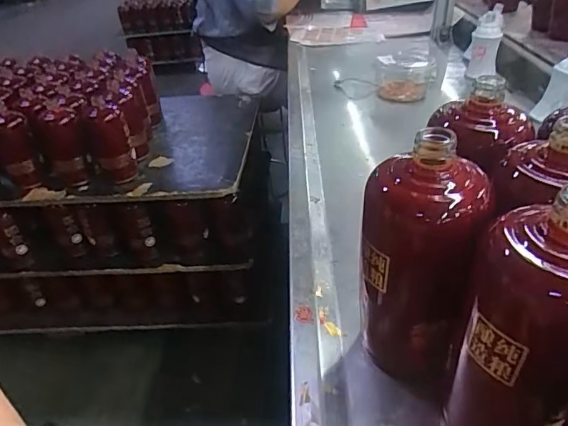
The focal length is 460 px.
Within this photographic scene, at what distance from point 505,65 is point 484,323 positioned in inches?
37.35

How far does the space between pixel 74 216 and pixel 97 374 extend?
0.454 meters

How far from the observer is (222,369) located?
1.216m

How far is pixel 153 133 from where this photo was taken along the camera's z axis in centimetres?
120.2

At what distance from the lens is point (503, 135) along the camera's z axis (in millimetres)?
353

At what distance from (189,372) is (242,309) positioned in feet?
0.763

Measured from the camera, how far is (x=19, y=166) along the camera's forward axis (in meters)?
1.005

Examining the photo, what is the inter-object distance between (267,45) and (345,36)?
9.90 inches

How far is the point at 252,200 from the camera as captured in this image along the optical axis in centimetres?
114.1

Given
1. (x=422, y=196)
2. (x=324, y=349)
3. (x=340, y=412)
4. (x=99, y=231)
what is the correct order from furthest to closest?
(x=99, y=231) → (x=324, y=349) → (x=340, y=412) → (x=422, y=196)

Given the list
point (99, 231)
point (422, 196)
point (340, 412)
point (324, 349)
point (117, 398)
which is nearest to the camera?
point (422, 196)

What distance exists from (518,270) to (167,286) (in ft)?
3.568

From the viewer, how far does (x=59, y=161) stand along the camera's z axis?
1007 mm

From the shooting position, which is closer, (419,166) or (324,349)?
(419,166)

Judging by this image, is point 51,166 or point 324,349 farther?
point 51,166

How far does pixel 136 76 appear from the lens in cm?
118.9

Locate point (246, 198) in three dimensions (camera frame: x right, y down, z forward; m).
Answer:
(-0.093, -0.036, 1.132)

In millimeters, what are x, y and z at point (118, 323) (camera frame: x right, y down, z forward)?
(-453, 302, 1248)

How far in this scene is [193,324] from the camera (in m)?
1.229

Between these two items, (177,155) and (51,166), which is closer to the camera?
(51,166)

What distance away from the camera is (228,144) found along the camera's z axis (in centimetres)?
116.3

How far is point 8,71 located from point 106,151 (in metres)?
0.515

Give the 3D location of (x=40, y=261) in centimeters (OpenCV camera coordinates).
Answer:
(-60.4, 12.2, 113.2)
